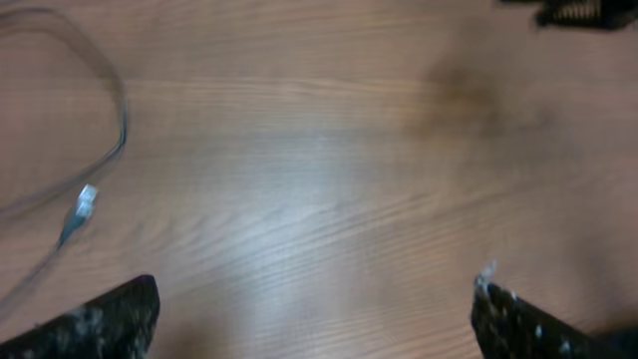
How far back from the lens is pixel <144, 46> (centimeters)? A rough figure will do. Depth: 37 cm.
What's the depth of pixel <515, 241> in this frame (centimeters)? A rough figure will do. Somewhere near 43 cm.
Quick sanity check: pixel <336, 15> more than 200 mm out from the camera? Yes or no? yes
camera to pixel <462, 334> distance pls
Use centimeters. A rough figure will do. Close to 37 cm.
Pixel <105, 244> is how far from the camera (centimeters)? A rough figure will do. Pixel <105, 244> sits about 31 cm away.
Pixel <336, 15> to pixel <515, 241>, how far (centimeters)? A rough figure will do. That's roughly 39 cm.
